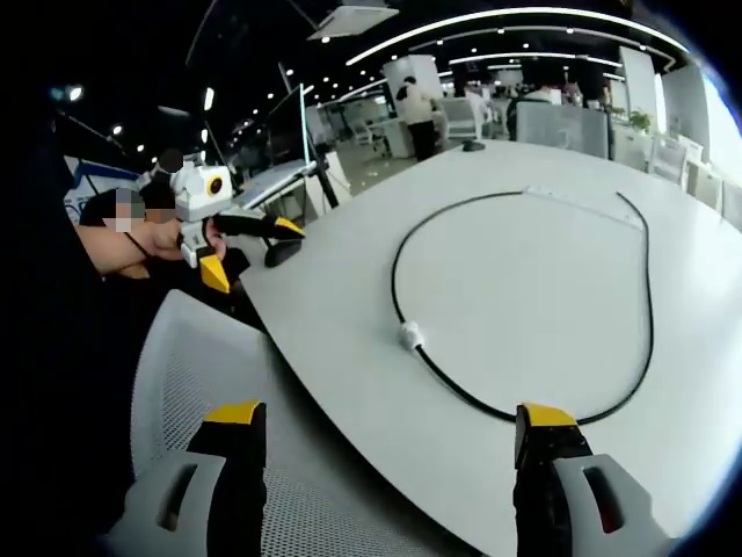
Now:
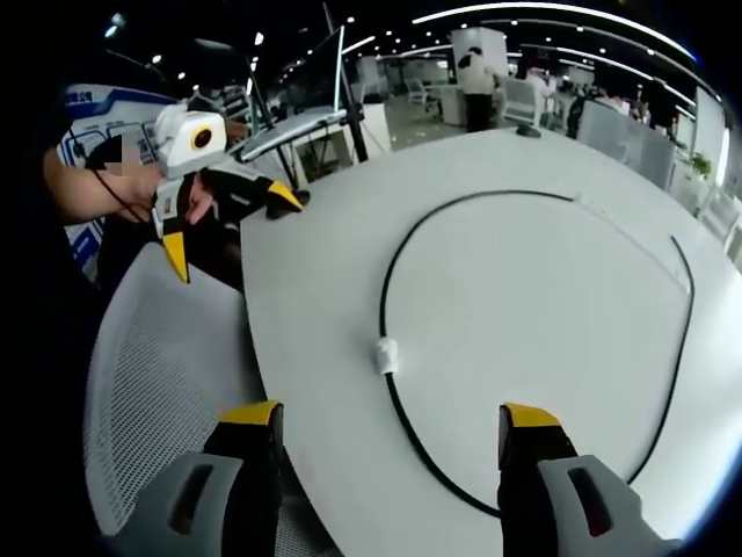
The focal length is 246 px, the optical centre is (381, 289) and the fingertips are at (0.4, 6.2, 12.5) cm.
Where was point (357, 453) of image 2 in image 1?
[407, 412]
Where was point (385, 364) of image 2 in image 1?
[413, 339]
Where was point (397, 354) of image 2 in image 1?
[419, 331]
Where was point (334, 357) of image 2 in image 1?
[367, 349]
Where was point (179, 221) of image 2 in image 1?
[209, 249]
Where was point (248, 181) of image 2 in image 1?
[256, 220]
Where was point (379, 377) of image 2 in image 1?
[410, 352]
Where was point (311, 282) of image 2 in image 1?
[326, 303]
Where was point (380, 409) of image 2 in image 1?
[417, 374]
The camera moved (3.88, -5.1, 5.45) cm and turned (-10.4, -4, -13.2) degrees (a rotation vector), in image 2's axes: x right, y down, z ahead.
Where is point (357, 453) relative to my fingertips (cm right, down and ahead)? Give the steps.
In image 1: (407, 412)
Lens distortion: too large to triangulate
Depth ~ 16.7 cm
Right of the camera ~ -2.0 cm
Down from the camera ~ 13.3 cm
From the fingertips = (right, down, depth) - fingertips = (-2.0, 13.3, 16.7) - (0.4, 6.2, 12.5) = (-2.4, 7.1, 4.2) cm
Between the fingers? no
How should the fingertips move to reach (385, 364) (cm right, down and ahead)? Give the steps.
In image 1: (413, 339)
Lens distortion: small
With the camera's turn undone = (413, 339) rotated by (10.4, 4, 13.2) degrees = (423, 302)
Shift in y = 302 - 364 = -62 px
Pixels from centre = 302 - 289 = 13 px
Depth = (focal length * move down - pixels from centre * move ahead) / shift = (246 * (-5.1) - 13 * 5.45) / (-62) = (-1254.6 - 70.85) / (-62) = -1325.45 / (-62) = 21.4 cm
Right of the camera ~ 0.3 cm
Down from the camera ~ 6.7 cm
From the fingertips = (right, down, depth) - fingertips = (0.3, 6.7, 21.4) - (0.4, 6.2, 12.5) = (-0.1, 0.5, 8.9) cm
Between the fingers? no
